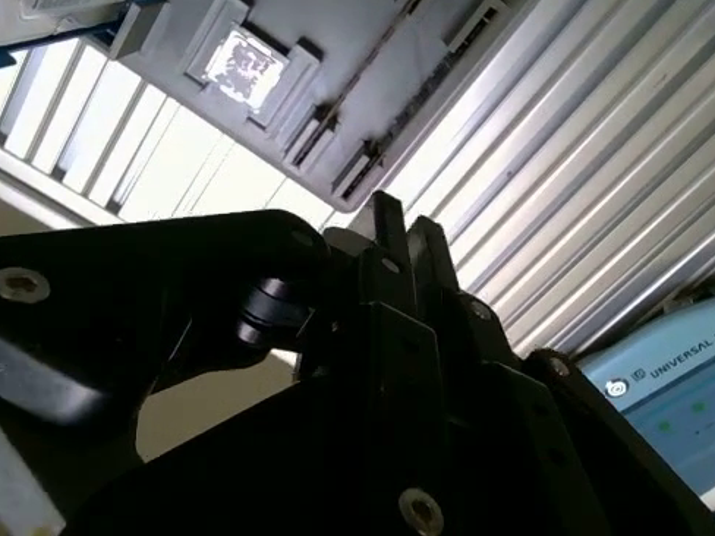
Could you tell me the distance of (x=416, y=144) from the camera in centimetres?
36.1

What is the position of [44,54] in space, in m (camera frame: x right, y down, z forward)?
(-0.185, -0.127, 0.342)

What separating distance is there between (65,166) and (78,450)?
35.8 cm

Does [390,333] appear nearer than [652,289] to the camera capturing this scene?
Yes

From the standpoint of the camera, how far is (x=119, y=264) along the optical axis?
0.280 ft

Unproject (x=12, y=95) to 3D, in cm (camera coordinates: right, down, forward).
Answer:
(-21.3, -10.6, 35.7)

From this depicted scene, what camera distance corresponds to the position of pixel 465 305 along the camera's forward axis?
121 millimetres

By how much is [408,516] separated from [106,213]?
0.382 m

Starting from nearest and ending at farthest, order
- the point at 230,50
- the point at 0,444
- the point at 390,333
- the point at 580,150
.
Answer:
the point at 0,444 → the point at 390,333 → the point at 230,50 → the point at 580,150

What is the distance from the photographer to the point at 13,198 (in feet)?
1.281

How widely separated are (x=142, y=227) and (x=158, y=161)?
300mm

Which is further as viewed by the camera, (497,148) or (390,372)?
(497,148)

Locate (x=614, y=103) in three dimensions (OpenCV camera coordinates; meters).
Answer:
(0.156, -0.100, 0.344)

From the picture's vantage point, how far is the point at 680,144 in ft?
1.164

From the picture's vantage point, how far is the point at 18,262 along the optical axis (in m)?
0.077

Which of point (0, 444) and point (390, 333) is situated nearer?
point (0, 444)

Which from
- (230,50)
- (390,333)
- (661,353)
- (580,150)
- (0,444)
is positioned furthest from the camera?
(661,353)

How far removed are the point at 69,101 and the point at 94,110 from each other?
15mm

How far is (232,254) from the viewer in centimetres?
9.9

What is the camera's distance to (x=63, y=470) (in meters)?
0.066

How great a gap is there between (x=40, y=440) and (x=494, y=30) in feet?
1.026

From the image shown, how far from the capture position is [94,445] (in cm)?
7.0
